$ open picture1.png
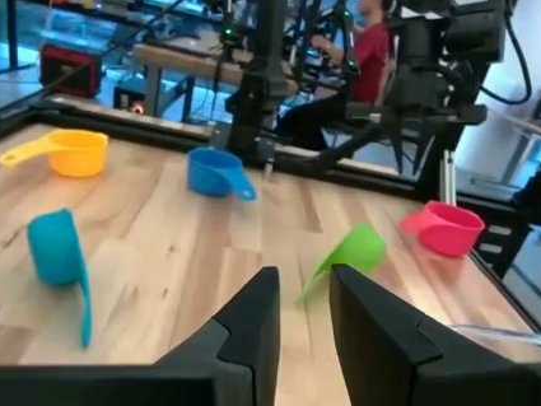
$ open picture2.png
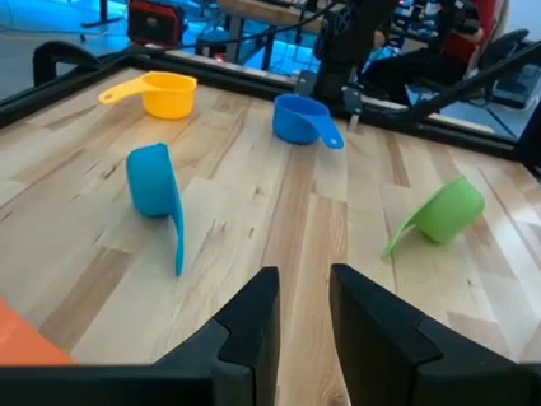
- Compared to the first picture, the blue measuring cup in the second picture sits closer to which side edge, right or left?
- Right
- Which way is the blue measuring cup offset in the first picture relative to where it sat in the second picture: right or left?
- Left
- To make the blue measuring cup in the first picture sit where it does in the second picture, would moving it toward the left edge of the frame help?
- No
